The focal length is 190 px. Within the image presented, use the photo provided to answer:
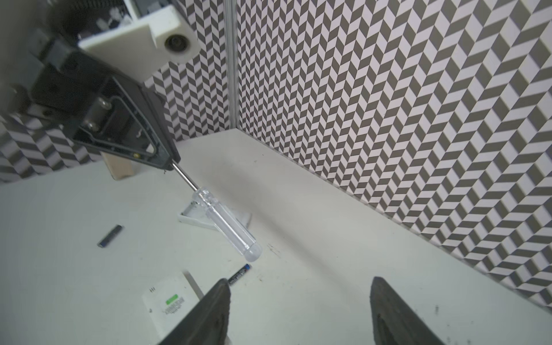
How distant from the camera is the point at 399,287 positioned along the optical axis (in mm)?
353

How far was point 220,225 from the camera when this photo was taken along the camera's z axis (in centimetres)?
15.7

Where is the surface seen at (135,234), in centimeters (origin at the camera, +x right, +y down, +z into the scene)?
(-31.2, 9.9, 37.9)

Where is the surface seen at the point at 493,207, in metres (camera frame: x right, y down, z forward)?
(0.398, 0.048, 0.384)

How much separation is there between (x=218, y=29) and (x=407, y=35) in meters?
0.60

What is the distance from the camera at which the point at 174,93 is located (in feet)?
2.12

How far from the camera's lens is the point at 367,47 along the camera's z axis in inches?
16.54

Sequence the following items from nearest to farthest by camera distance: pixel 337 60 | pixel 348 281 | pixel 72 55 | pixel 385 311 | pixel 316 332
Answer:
1. pixel 385 311
2. pixel 72 55
3. pixel 316 332
4. pixel 348 281
5. pixel 337 60

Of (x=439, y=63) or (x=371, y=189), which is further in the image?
(x=371, y=189)

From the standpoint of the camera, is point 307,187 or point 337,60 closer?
point 337,60

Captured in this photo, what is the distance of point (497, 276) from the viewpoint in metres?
0.40

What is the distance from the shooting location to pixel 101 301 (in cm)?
28.5

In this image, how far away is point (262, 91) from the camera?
66.0cm

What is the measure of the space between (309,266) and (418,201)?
308mm

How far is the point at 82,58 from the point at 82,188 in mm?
482

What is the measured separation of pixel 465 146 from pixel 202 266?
21.35 inches

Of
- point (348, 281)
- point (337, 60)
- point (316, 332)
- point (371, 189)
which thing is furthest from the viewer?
point (371, 189)

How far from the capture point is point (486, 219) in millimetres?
397

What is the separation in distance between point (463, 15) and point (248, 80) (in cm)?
57.0

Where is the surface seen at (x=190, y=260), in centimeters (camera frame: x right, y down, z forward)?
(-18.7, 13.6, 34.9)

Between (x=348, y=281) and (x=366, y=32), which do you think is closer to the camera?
(x=348, y=281)

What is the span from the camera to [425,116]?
1.315 feet

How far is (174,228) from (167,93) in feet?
1.52
